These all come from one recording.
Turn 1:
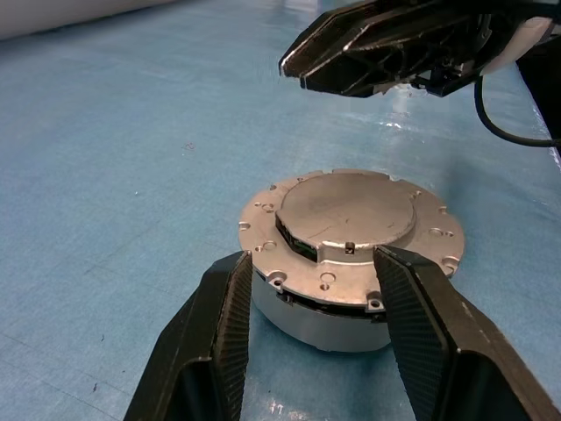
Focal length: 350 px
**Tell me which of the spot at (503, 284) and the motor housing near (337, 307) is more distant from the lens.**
The spot at (503, 284).

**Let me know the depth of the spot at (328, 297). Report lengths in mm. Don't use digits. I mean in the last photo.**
One hundred nineteen millimetres.

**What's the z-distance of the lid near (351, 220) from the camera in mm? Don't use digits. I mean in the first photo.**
One hundred forty millimetres.

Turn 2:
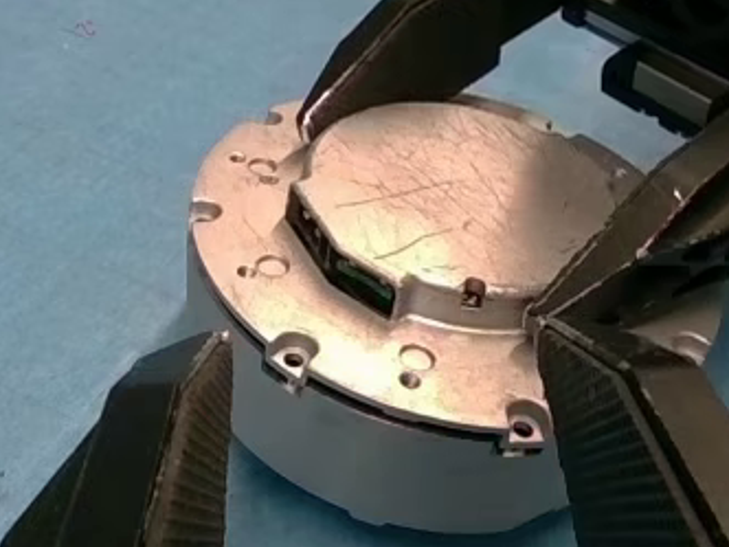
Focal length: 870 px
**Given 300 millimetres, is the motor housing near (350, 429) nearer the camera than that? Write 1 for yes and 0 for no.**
1

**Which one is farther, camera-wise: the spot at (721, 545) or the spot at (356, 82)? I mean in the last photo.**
The spot at (356, 82).

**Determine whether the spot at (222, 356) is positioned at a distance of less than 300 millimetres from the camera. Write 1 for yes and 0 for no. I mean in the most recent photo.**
1

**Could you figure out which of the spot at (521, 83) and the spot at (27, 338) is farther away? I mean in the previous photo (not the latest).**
The spot at (521, 83).

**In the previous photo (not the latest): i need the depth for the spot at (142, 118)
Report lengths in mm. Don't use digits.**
Two hundred ninety-four millimetres.

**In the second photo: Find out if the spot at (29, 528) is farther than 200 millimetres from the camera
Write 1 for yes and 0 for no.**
0

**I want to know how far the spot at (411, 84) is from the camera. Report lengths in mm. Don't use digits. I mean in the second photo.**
One hundred sixty-nine millimetres.

